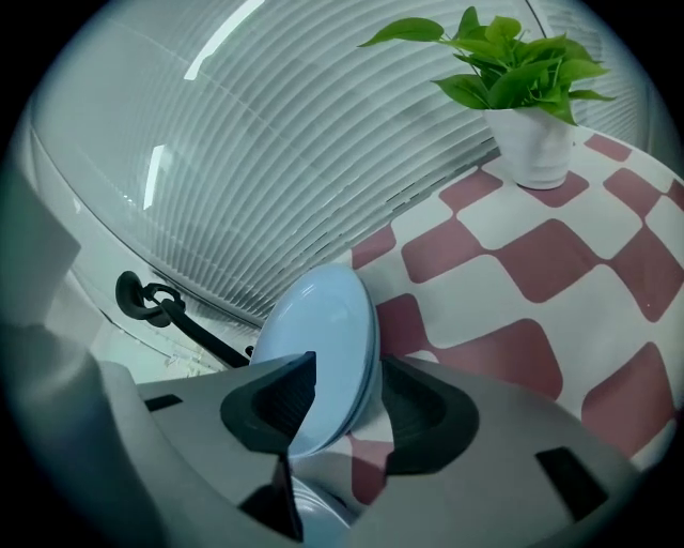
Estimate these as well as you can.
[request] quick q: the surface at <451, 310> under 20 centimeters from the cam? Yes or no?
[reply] yes
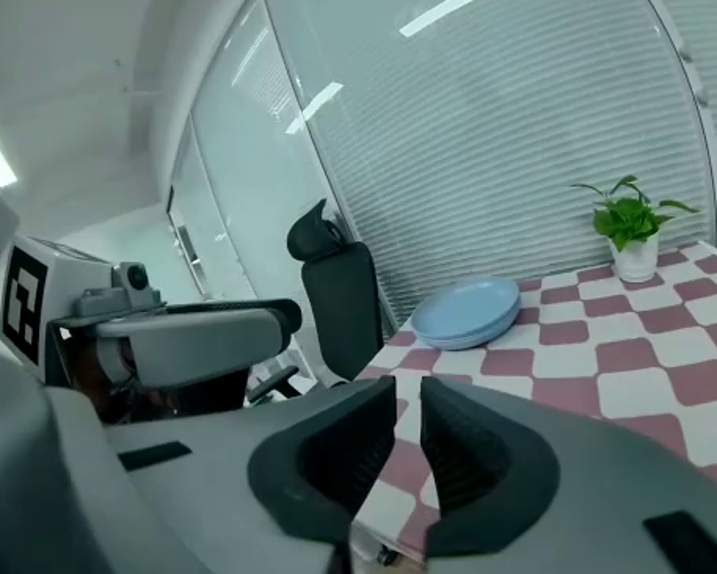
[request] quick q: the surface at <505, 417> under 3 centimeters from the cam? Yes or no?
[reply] no
